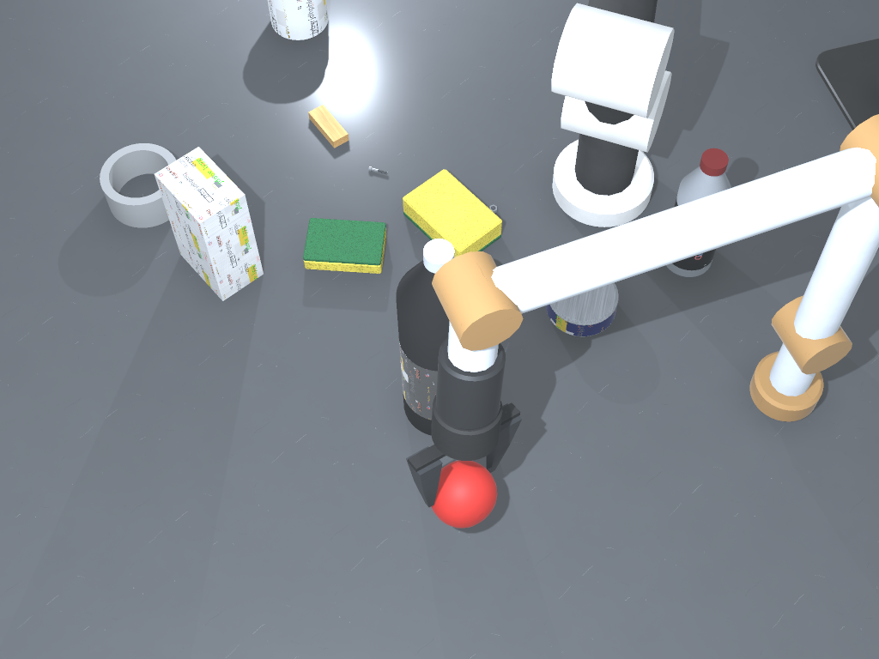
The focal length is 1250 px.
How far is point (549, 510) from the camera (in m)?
1.389
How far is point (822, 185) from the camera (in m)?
1.071
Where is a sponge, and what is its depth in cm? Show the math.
Position in the image: (451, 214)
Edge pixels: (418, 186), (485, 247)
Size in pixels = sqrt((485 - 418)**2 + (247 - 186)**2) = 91 px
True size ~ 11.8 cm
Distance = focal length * true size / size in pixels = 1250 * 11.8 / 91 = 162.1 cm
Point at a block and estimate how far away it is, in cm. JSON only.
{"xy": [328, 126], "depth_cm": 165.9}
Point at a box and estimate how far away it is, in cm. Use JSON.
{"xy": [210, 222], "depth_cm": 140.7}
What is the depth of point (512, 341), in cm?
150.1
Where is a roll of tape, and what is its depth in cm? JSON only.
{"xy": [127, 170], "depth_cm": 161.7}
